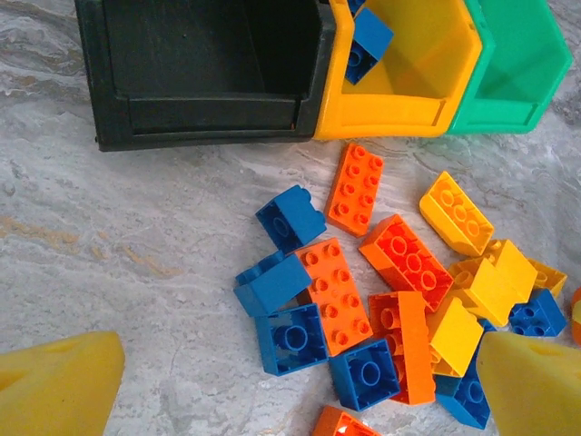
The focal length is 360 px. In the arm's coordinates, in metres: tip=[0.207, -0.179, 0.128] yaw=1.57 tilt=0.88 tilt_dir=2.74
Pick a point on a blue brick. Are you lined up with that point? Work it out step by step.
Blue brick: at (291, 336)
Where the gripper would land if lowered straight down: (207, 349)
Gap right in the picture ≈ 0.043 m
Gap up in the picture ≈ 0.007 m
Picture right, in the arm's axes = (cos(yaw), sin(yaw)) = (cos(1.57), sin(1.57)) = (0.001, 1.000)
Picture up, in the arm's axes = (-sin(yaw), cos(yaw)) = (-1.000, 0.001)
Move = gap right × picture right + gap up × picture up = 0.043 × (0.001, 1.000) + 0.007 × (-1.000, 0.001) = (-0.007, 0.043) m
Target = tip + move = (0.207, -0.179) + (-0.007, 0.043) = (0.200, -0.136) m
Distance to move = √((-0.007)² + 0.043²) = 0.044 m
Lined up (within 0.02 m)? 0.044 ≥ 0.02, so no
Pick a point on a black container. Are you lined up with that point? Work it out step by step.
Black container: at (198, 72)
Where the gripper would land if lowered straight down: (207, 349)
Gap right in the picture ≈ -0.023 m
Gap up in the picture ≈ 0.171 m
Picture right, in the arm's axes = (cos(yaw), sin(yaw)) = (cos(1.57), sin(1.57)) = (0.001, 1.000)
Picture up, in the arm's axes = (-sin(yaw), cos(yaw)) = (-1.000, 0.001)
Move = gap right × picture right + gap up × picture up = -0.023 × (0.001, 1.000) + 0.171 × (-1.000, 0.001) = (-0.171, -0.023) m
Target = tip + move = (0.207, -0.179) + (-0.171, -0.023) = (0.036, -0.202) m
Distance to move = √((-0.171)² + (-0.023)²) = 0.173 m
Lined up (within 0.02 m)? 0.173 ≥ 0.02, so no
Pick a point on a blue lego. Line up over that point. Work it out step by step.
Blue lego: at (289, 218)
Where the gripper would land if lowered straight down: (207, 349)
Gap right in the picture ≈ 0.033 m
Gap up in the picture ≈ 0.069 m
Picture right, in the arm's axes = (cos(yaw), sin(yaw)) = (cos(1.57), sin(1.57)) = (0.001, 1.000)
Picture up, in the arm's axes = (-sin(yaw), cos(yaw)) = (-1.000, 0.001)
Move = gap right × picture right + gap up × picture up = 0.033 × (0.001, 1.000) + 0.069 × (-1.000, 0.001) = (-0.069, 0.033) m
Target = tip + move = (0.207, -0.179) + (-0.069, 0.033) = (0.138, -0.146) m
Distance to move = √((-0.069)² + 0.033²) = 0.076 m
Lined up already (within 0.02 m)? 0.076 ≥ 0.02, so no
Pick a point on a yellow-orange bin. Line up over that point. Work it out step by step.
Yellow-orange bin: at (376, 104)
Where the gripper would land if lowered straight down: (207, 349)
Gap right in the picture ≈ 0.087 m
Gap up in the picture ≈ 0.152 m
Picture right, in the arm's axes = (cos(yaw), sin(yaw)) = (cos(1.57), sin(1.57)) = (0.001, 1.000)
Picture up, in the arm's axes = (-sin(yaw), cos(yaw)) = (-1.000, 0.001)
Move = gap right × picture right + gap up × picture up = 0.087 × (0.001, 1.000) + 0.152 × (-1.000, 0.001) = (-0.152, 0.087) m
Target = tip + move = (0.207, -0.179) + (-0.152, 0.087) = (0.055, -0.092) m
Distance to move = √((-0.152)² + 0.087²) = 0.175 m
Lined up already (within 0.02 m)? 0.175 ≥ 0.02, so no
